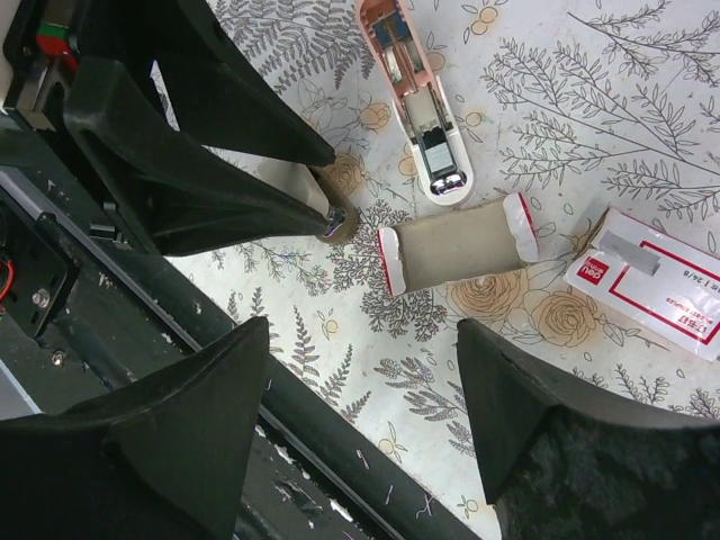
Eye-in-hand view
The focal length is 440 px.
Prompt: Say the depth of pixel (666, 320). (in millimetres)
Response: 186 mm

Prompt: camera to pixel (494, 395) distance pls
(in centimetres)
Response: 10.7 cm

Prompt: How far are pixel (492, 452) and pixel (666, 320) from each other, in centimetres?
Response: 12.7 cm

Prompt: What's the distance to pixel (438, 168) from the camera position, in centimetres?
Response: 22.5 cm

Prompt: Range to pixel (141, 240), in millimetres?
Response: 184 mm

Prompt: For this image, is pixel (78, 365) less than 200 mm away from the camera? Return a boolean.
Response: false

